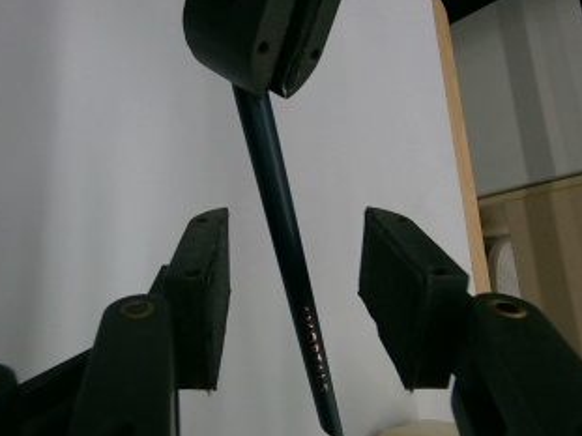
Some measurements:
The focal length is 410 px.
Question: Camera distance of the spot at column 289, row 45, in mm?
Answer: Somewhere near 90 mm.

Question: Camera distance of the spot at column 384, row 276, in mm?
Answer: Somewhere near 89 mm.

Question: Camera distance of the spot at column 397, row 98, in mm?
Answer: Somewhere near 396 mm.

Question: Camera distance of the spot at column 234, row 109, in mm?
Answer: Somewhere near 245 mm.

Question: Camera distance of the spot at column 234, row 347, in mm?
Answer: Somewhere near 210 mm.

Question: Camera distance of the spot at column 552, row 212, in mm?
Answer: Somewhere near 1331 mm.

